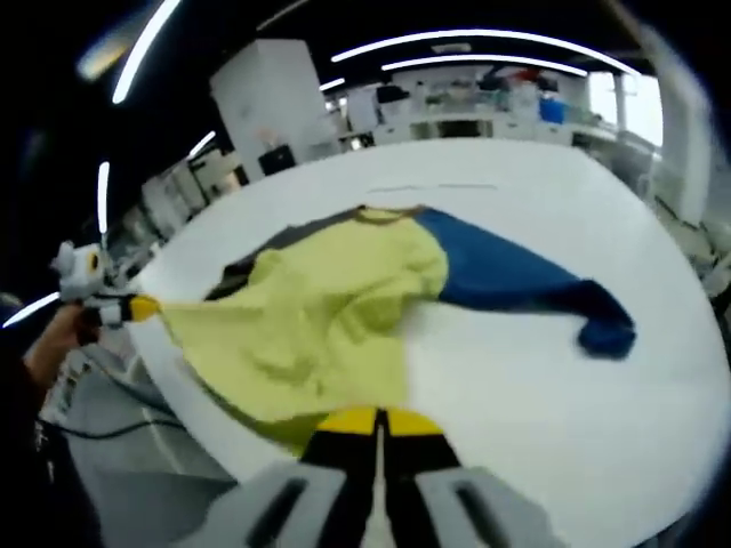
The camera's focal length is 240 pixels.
[request] which is deeper pixel (464, 233) or pixel (476, 308)
[reply] Pixel (464, 233) is further away.
[request] Tell me the distance from the viewpoint to pixel (209, 413).
[reply] Estimated at 20.3 cm.
[request] Judge whether pixel (496, 126) lies more than 94 cm away from the camera. Return a boolean.
[reply] true
[request] How far is pixel (549, 453) from me, looking through this camera?
[reply] It's about 10.9 cm away.
[request] Is the gap between the camera and pixel (552, 452) smaller than 5.4 cm? Return a boolean.
[reply] false
